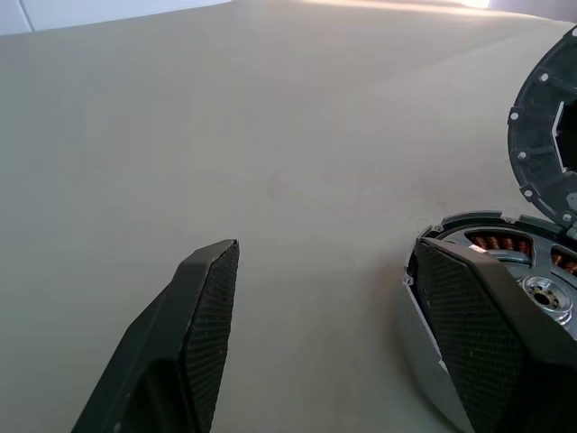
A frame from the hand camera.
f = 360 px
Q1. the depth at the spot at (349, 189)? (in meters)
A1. 0.223m

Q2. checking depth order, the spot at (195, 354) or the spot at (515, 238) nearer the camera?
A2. the spot at (195, 354)

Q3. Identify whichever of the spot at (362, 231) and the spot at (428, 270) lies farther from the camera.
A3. the spot at (362, 231)

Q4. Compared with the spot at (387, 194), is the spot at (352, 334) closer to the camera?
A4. yep

